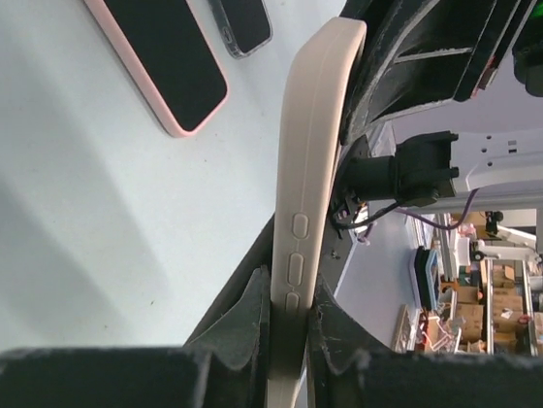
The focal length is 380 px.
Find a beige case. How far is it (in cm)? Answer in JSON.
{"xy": [322, 66], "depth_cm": 7.7}
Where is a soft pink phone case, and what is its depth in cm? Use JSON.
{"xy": [107, 21], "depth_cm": 21.4}
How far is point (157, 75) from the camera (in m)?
0.241
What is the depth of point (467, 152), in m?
0.453
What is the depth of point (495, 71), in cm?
18.3
